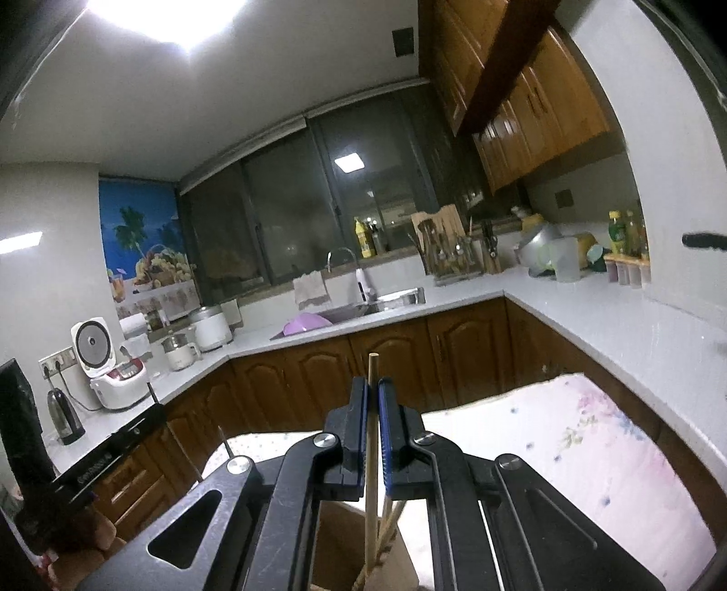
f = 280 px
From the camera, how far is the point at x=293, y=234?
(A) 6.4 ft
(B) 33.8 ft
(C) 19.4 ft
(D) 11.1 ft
(A)
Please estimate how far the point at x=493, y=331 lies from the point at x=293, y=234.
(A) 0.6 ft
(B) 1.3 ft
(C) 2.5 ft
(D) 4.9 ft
(D)
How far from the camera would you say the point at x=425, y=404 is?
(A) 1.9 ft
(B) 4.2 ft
(B)
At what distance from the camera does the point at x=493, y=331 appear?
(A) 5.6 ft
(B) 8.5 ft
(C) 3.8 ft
(C)
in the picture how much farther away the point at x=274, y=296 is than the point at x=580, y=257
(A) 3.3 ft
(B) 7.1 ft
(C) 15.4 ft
(A)
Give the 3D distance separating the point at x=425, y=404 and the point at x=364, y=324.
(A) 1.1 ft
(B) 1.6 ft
(B)
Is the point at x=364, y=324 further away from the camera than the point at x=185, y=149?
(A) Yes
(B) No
(B)
